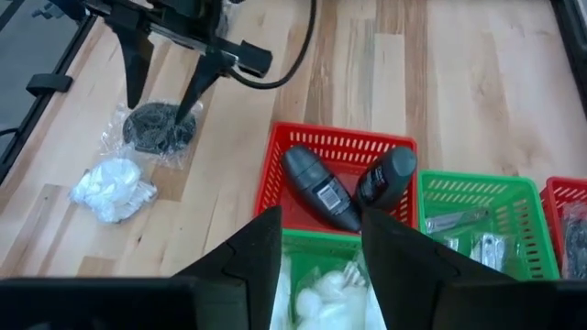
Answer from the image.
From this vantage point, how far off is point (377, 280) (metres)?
Its depth is about 0.089 metres.

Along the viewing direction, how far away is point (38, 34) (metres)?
About 1.604 metres.

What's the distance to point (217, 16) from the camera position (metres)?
Somewhere near 0.273 metres.

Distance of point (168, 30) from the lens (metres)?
Estimated at 0.272 metres.

